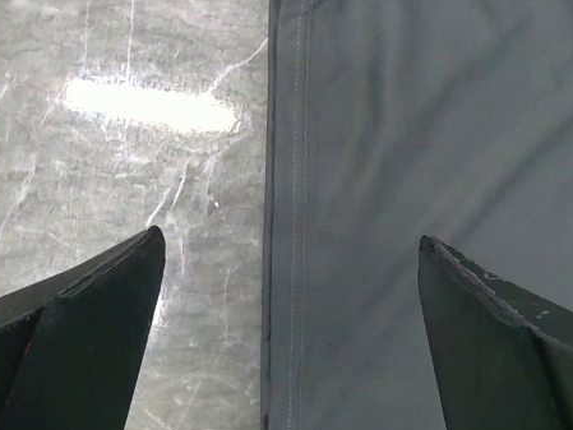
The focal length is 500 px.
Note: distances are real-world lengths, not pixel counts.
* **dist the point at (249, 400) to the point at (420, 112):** 0.20 metres
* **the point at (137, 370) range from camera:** 0.13 metres
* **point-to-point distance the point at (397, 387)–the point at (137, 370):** 0.22 metres
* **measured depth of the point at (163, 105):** 0.28 metres
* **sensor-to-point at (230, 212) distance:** 0.29 metres
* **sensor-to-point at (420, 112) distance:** 0.30 metres
